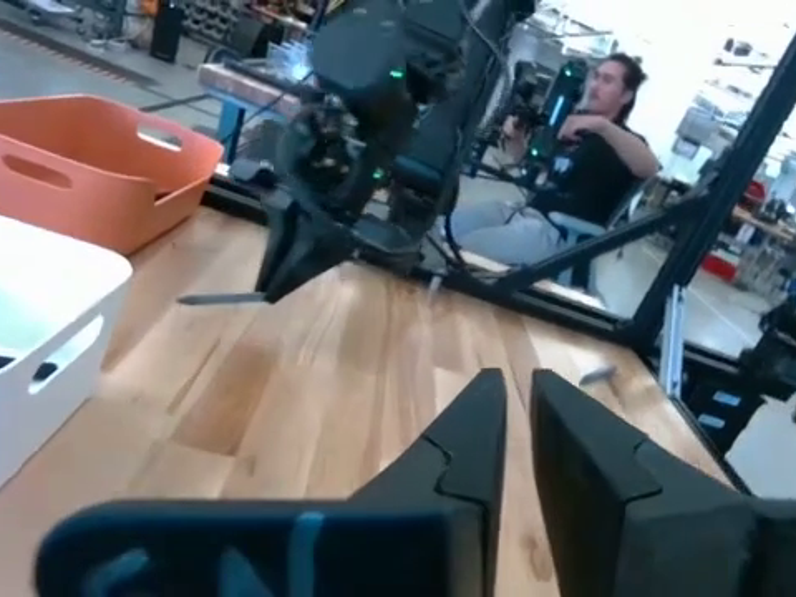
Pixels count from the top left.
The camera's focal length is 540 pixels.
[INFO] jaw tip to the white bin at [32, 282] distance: 328 millimeters.
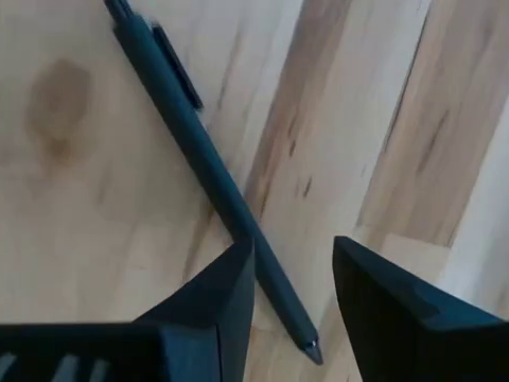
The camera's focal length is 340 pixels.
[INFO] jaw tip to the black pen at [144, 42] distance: 79 millimeters.
